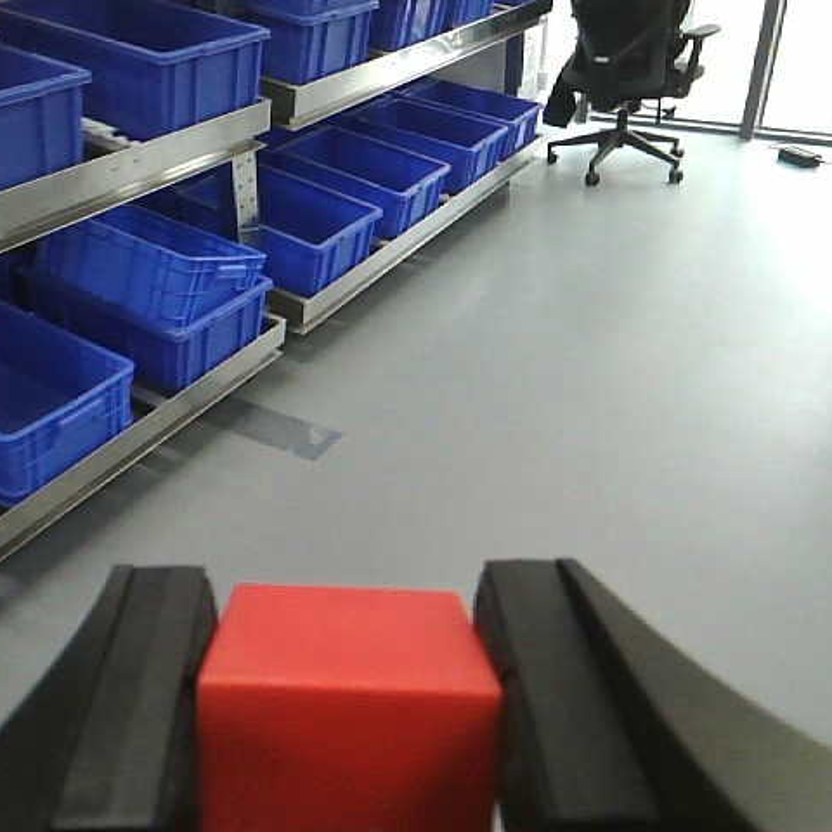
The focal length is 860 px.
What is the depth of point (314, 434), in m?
2.093
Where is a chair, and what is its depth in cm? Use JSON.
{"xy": [628, 71], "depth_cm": 352.9}
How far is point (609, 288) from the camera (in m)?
2.742
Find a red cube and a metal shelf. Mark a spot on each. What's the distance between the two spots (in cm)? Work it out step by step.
Red cube: at (352, 701), depth ≈ 9.4 cm
Metal shelf: at (45, 203), depth ≈ 143.6 cm
Offset across the image ≈ 59.4 cm
Depth offset = 143.6 - 9.4 = 134.2 cm
Total distance = √(offset across the image² + depth offset²) = √(59.4² + 134.2²) = 146.8 cm
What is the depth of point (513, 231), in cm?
323.0
